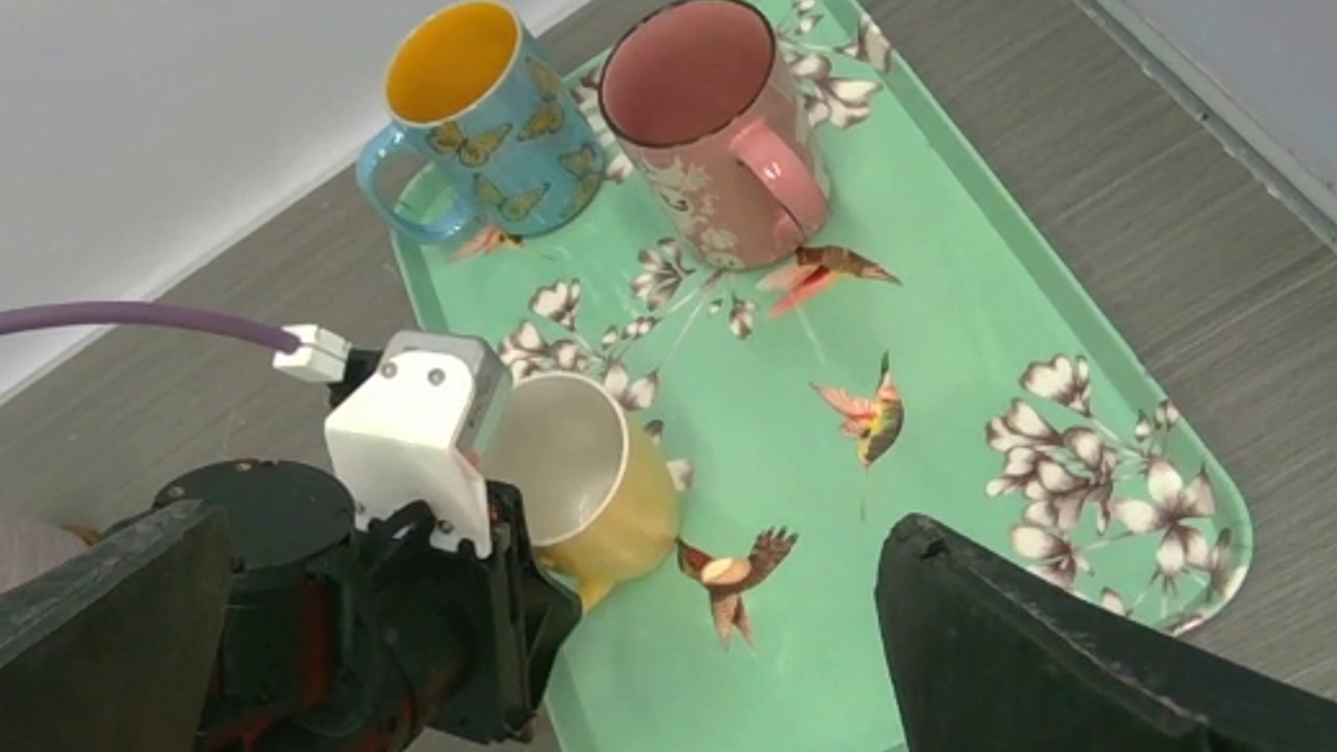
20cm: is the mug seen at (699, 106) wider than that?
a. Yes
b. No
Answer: b
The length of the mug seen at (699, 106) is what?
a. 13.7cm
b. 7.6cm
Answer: a
